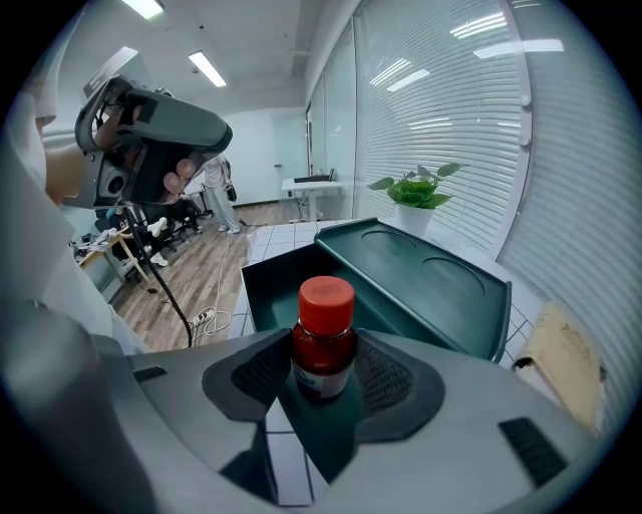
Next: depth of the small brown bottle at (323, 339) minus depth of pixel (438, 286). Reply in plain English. That's about -4.9 cm.
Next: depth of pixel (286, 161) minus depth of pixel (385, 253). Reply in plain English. That's about 323.4 cm.
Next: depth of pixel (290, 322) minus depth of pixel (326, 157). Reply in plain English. That's about -183.0 cm.
